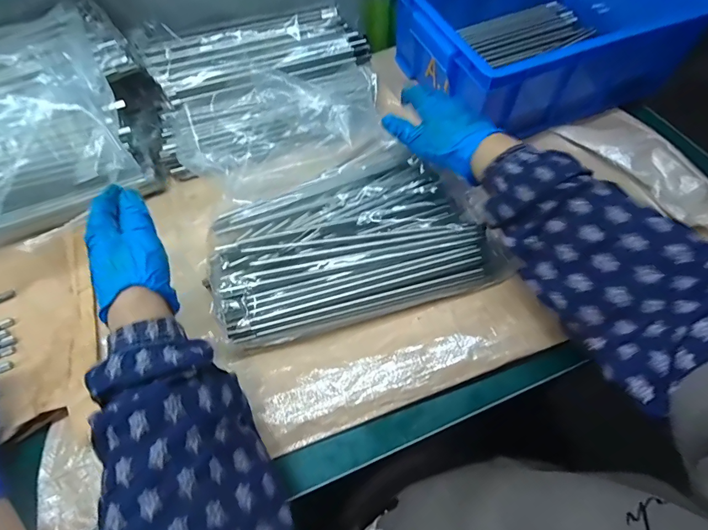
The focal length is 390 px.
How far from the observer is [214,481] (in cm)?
26.6

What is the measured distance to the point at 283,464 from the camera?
0.344 meters

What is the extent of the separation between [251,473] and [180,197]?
0.368 m

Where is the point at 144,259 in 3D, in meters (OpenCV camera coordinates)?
(-0.161, -0.004, 0.294)

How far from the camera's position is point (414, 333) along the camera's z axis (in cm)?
40.0

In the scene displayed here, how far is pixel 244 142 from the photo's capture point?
0.499m

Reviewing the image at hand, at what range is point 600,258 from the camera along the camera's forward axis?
306 mm

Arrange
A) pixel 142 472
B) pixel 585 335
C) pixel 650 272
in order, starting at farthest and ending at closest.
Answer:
pixel 585 335, pixel 650 272, pixel 142 472

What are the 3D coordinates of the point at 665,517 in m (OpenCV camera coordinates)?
(0.173, 0.140, 0.220)

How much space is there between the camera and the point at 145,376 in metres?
0.266

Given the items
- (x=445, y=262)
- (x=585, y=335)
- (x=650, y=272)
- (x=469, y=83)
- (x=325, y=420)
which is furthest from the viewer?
(x=469, y=83)

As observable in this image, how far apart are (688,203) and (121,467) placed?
1.990 ft

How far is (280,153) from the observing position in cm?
49.8

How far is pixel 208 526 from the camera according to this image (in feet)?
0.809

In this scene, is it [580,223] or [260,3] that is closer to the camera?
[580,223]

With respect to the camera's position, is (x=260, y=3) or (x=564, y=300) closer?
(x=564, y=300)

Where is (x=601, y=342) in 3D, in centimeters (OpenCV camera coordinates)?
(19.0, 6.0, 30.0)

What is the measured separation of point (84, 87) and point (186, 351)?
32.2 cm

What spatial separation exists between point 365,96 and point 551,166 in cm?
29.3

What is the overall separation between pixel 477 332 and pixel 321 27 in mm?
456

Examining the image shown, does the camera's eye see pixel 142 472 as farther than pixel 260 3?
No

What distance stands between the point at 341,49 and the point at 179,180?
0.948 ft

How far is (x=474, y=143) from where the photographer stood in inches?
14.89
